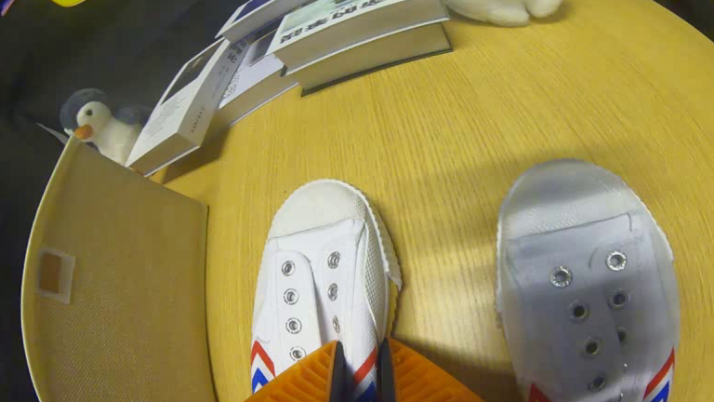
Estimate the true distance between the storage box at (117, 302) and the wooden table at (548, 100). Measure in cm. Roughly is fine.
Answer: 36 cm.
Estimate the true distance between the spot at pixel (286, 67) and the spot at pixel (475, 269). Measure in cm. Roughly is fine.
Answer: 28 cm.
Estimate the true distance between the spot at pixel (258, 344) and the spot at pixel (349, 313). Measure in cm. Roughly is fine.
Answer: 7 cm.
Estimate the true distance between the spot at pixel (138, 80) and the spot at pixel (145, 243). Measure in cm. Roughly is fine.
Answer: 74 cm.
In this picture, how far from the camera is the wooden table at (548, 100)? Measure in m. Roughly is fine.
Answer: 0.18 m.
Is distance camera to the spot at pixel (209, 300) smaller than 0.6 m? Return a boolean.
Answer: True
